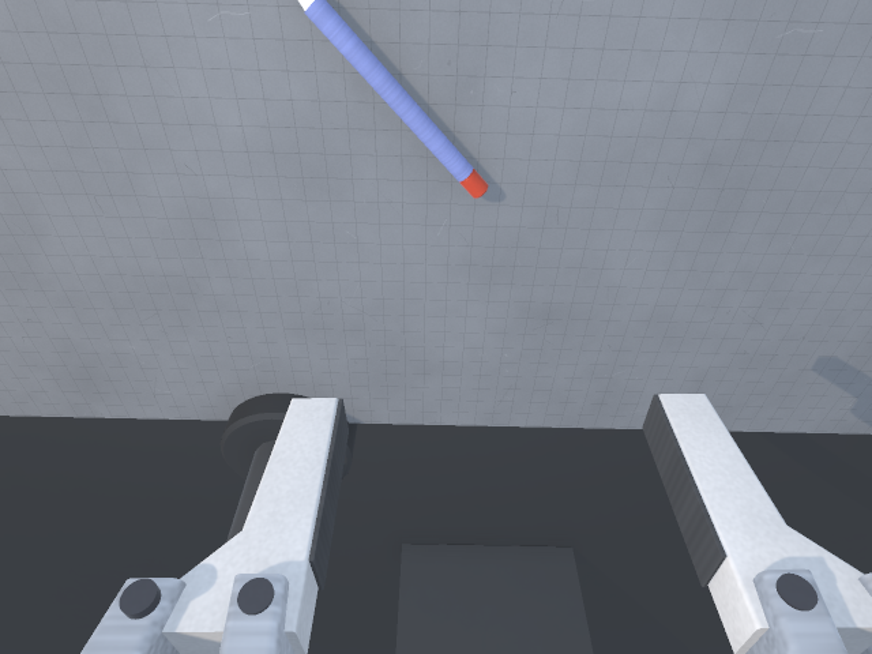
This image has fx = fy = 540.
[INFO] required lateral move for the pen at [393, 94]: left
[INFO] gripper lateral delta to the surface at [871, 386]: right 27.2 centimeters
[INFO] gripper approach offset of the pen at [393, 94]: 16.8 centimeters
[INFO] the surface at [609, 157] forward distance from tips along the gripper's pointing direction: 17.7 centimeters
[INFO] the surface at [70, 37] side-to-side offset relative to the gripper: left 16.2 centimeters
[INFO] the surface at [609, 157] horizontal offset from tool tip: right 7.0 centimeters
